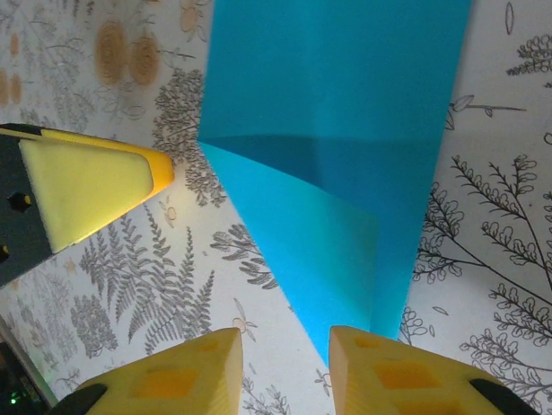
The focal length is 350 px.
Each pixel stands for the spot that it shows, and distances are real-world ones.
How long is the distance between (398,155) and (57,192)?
0.110 metres

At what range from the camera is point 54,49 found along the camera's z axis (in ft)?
0.908

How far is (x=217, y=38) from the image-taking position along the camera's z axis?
0.166 m

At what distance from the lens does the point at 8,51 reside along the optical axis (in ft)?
1.109

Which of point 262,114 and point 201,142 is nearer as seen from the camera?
point 262,114

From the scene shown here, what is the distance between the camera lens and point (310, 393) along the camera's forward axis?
0.496ft

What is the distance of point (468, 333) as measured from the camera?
11.0cm

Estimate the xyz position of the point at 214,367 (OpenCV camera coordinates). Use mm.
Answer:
(-12, 31, 68)

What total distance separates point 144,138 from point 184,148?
0.124ft

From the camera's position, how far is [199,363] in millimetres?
71

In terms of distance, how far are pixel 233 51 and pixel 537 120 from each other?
0.122 metres

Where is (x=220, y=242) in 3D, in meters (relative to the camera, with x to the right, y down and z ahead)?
(-0.028, 0.018, 0.178)

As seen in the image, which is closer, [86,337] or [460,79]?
[460,79]

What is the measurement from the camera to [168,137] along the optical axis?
0.646ft

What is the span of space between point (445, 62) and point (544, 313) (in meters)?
0.080

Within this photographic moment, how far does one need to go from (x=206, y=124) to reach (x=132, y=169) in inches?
2.32

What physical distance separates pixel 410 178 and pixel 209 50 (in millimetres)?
115

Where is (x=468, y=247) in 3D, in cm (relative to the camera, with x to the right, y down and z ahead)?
(6.1, 1.3, 10.8)

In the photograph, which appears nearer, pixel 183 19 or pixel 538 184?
pixel 538 184

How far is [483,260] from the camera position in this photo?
0.348 feet

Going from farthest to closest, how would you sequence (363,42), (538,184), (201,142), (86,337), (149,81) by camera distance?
(86,337)
(149,81)
(201,142)
(363,42)
(538,184)

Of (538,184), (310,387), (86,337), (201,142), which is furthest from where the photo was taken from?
(86,337)

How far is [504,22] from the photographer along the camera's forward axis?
0.098m
